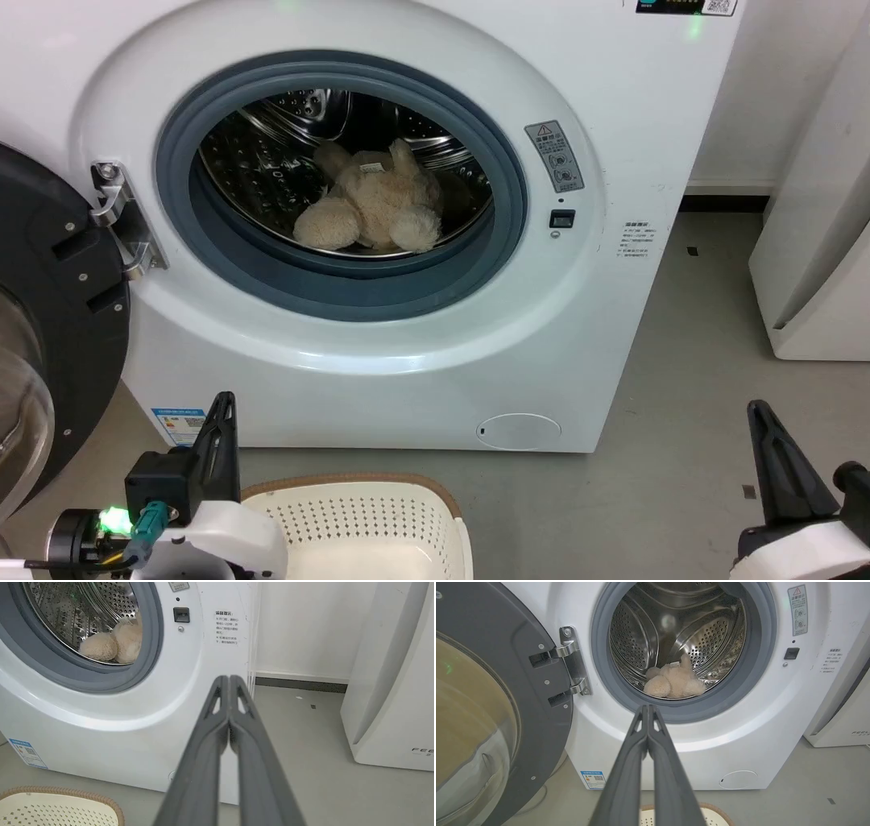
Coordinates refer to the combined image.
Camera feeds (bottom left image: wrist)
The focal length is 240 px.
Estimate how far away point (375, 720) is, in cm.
57.9
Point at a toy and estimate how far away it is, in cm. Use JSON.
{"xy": [114, 644], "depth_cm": 55.2}
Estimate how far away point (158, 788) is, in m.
0.591
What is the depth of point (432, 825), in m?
0.529
